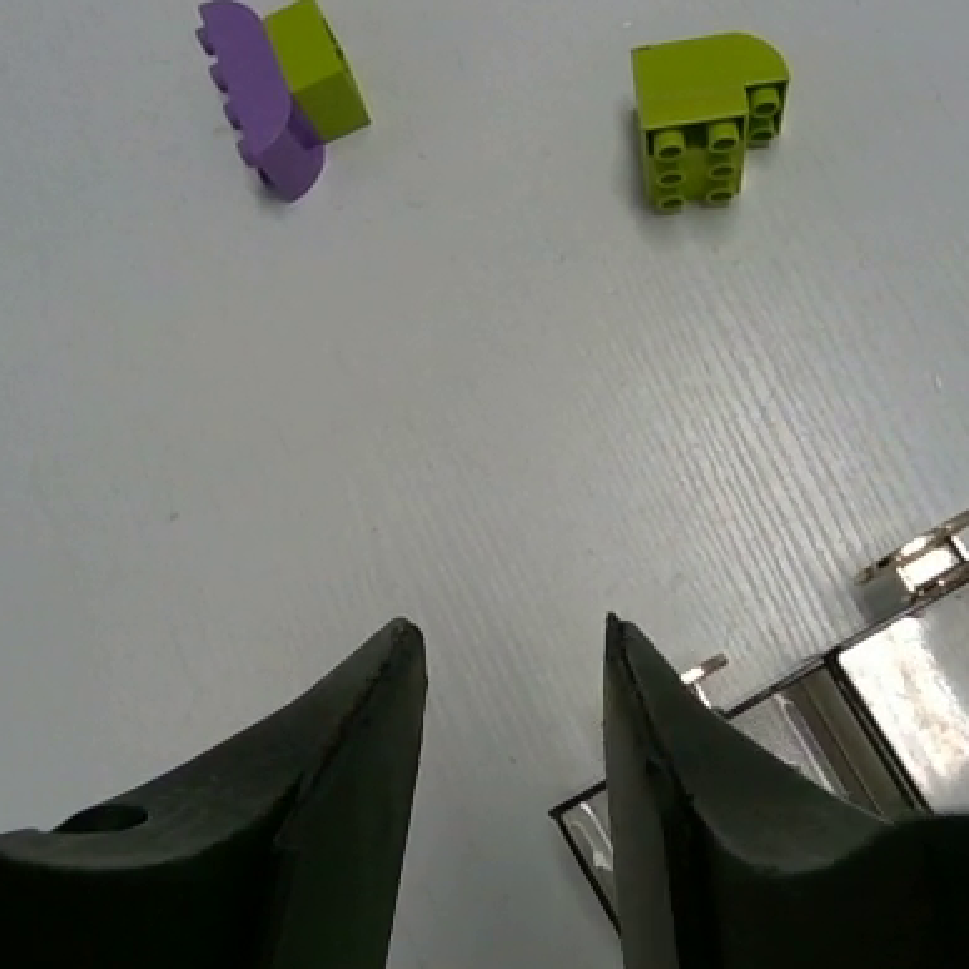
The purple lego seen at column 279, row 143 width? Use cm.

Around 2.3 cm.

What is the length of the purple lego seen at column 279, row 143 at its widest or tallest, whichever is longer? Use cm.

Around 6.9 cm.

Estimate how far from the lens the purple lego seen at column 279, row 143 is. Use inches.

Around 12.8 in.

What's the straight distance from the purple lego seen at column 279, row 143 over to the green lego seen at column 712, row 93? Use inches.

Around 5.6 in.

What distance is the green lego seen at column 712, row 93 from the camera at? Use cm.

Around 29.2 cm.

